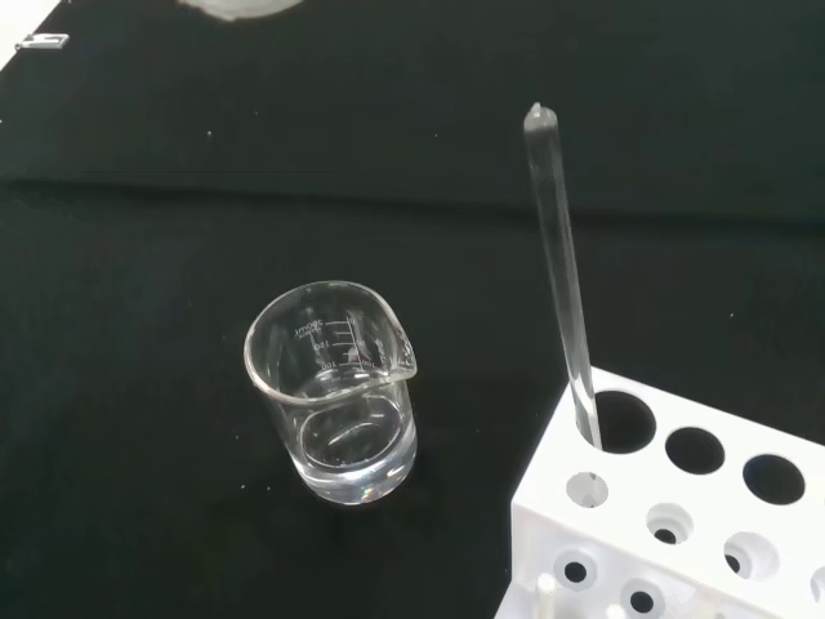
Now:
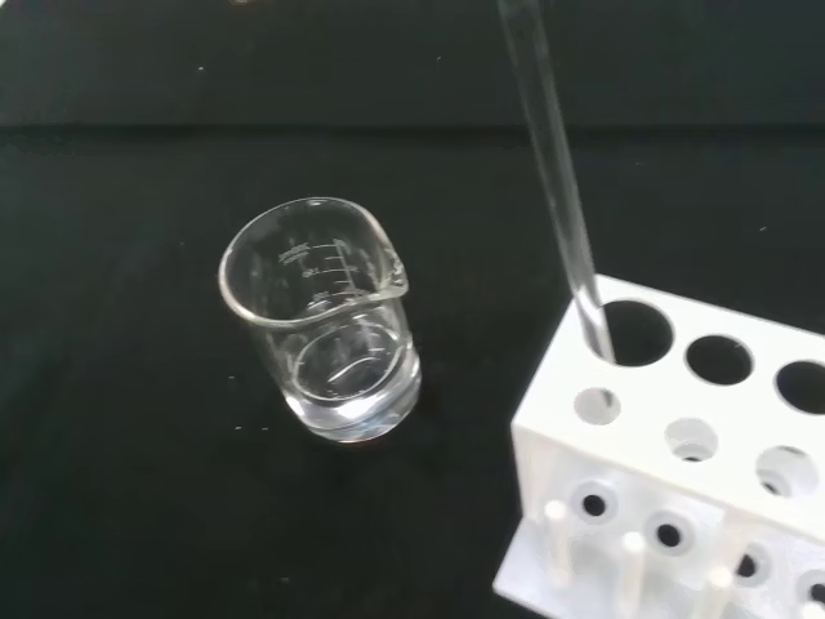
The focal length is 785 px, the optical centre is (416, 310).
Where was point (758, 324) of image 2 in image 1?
[730, 419]
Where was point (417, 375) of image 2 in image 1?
[414, 441]
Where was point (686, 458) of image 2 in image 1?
[663, 537]
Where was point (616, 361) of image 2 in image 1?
[604, 448]
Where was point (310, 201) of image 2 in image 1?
[330, 284]
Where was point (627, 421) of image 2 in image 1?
[613, 504]
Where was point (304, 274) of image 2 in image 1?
[316, 346]
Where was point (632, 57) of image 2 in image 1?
[615, 147]
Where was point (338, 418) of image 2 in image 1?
[341, 483]
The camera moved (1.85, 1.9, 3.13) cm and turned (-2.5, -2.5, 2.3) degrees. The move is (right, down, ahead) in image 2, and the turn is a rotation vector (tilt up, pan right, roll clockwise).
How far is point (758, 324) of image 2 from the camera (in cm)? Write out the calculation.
Same point in image 1: (730, 419)
Lens distortion: small
Corrected for the turn = (730, 419) rotated by (2.5, 2.5, -2.3) degrees = (772, 372)
Shift in y = 372 − 324 = 48 px
Pixels from centre = 372 − 310 = 62 px
Depth = (focal length × move down − pixels from centre × move ahead) / shift = (785 × 1.9 − 62 × 3.13) / 48 = (1491.5 − 194.06) / 48 = 1297.44 / 48 = 27.0 cm
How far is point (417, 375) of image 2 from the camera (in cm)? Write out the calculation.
Same point in image 1: (414, 441)
Lens distortion: small
Corrected for the turn = (414, 441) rotated by (2.5, 2.5, -2.3) degrees = (453, 405)
Shift in x = 453 − 417 = 36 px
Pixels from centre = 453 − 416 = 37 px
Depth = (focal length × move right − pixels from centre × move ahead) / shift = (785 × 1.85 − 37 × 3.13) / 36 = (1452.25 − 115.81) / 36 = 1336.44 / 36 = 37.1 cm
